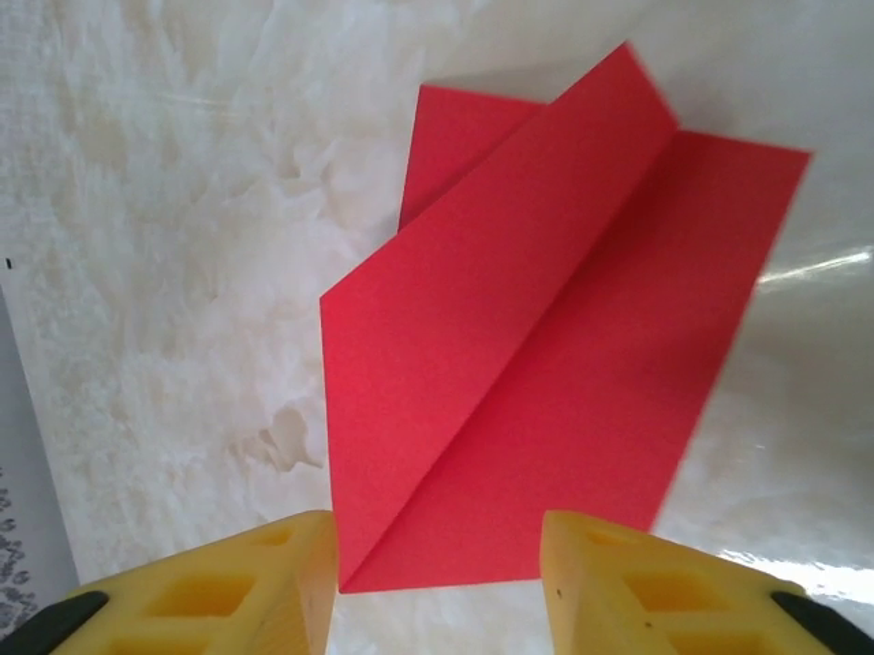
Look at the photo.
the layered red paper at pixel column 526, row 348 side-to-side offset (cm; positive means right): 2.2
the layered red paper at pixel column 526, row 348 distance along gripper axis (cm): 5.0
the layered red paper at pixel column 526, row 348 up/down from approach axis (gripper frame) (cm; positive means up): 1.1
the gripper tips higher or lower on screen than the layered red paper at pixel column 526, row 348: lower
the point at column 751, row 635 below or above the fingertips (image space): below
